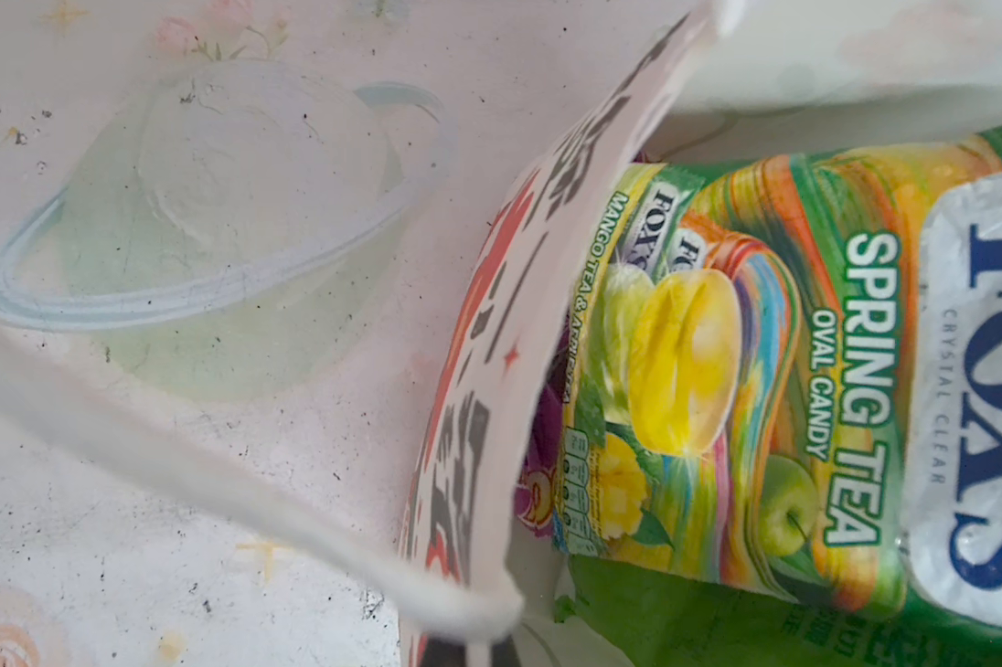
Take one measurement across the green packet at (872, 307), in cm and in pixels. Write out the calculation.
Actual span: about 12.8 cm
Opposite edges: (807, 604), (908, 144)
Span in pixels = sqrt((908 - 807)^2 + (604 - 144)^2) = 471 px
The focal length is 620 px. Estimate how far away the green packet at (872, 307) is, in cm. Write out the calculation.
Depth = focal length * actual span / span in pixels = 620 * 12.8 / 471 = 16.8 cm
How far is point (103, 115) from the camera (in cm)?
37.1
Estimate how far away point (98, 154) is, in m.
0.365
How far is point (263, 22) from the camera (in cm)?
38.9
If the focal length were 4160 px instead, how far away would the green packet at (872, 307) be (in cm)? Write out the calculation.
Depth = focal length * actual span / span in pixels = 4160 * 12.8 / 471 = 113.1 cm
